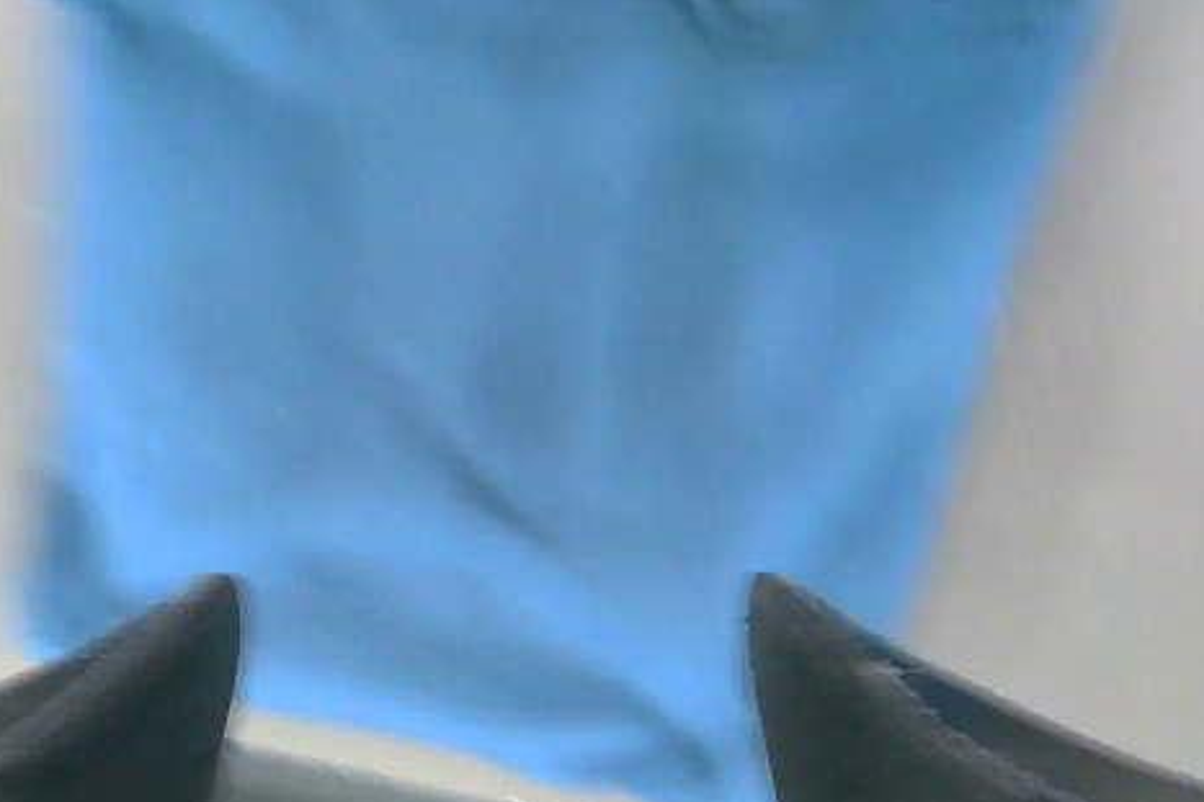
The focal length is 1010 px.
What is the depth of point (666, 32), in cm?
22.5
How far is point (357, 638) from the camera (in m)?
0.271
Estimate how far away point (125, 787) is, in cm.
9.7
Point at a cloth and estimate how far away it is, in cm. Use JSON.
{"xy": [550, 197], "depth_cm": 23.9}
